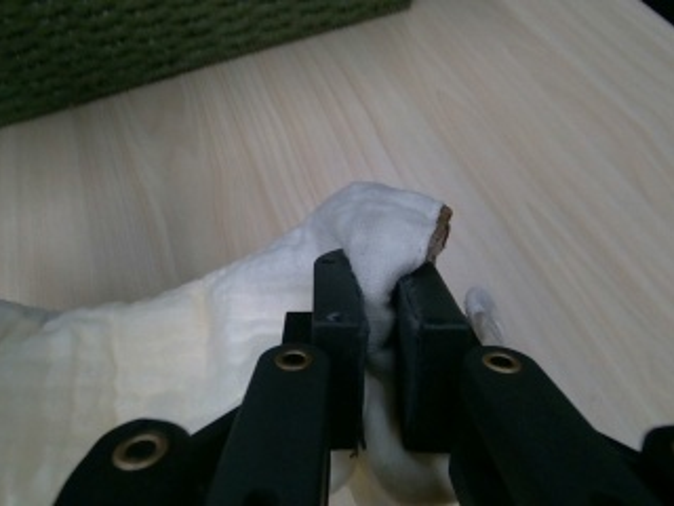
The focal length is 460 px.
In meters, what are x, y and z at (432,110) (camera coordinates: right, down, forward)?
(0.061, -0.090, 0.293)

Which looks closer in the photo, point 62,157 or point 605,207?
point 605,207

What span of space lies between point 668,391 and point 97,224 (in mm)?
301

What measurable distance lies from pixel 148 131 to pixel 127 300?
0.119 m

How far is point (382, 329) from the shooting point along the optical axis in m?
0.089

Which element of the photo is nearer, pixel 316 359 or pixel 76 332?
pixel 316 359

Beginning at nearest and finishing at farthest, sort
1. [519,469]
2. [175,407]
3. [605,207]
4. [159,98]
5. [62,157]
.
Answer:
[519,469]
[175,407]
[605,207]
[62,157]
[159,98]

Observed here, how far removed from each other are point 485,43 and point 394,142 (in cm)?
11.4

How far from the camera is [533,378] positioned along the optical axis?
6.5 centimetres

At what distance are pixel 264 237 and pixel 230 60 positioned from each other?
0.153 meters

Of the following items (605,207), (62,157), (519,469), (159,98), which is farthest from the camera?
(159,98)

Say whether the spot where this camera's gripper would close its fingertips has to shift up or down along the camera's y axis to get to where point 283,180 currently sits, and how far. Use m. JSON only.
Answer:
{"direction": "up", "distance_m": 0.049}

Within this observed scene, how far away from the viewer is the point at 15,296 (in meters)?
0.238

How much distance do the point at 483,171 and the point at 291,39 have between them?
0.560ft

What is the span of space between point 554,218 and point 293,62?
20.0cm

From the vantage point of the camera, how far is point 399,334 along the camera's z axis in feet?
0.282

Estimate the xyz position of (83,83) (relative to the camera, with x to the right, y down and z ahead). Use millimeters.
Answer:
(-167, -112, 295)

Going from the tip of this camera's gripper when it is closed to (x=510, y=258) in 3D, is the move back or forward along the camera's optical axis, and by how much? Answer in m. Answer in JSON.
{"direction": "forward", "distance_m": 0.129}

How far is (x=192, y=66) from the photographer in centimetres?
31.7

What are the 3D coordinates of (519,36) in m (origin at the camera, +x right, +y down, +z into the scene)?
(0.129, -0.153, 0.326)

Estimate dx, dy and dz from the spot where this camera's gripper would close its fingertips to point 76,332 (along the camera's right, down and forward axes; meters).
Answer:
(-0.076, 0.015, 0.008)

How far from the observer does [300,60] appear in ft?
1.053

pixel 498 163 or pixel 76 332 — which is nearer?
pixel 76 332

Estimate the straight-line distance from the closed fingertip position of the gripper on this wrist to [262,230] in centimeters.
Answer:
14.9

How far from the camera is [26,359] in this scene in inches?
4.31

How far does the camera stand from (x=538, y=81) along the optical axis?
0.304 metres

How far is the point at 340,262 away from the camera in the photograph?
0.092 meters
